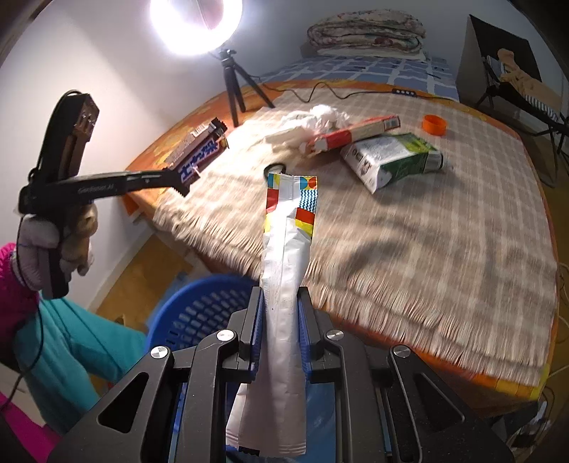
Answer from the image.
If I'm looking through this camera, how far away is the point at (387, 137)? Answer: Somewhere near 0.265 m.
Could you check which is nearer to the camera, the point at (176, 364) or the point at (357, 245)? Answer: Pretty sure it's the point at (176, 364).
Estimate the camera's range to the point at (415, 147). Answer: 0.237 m or so.
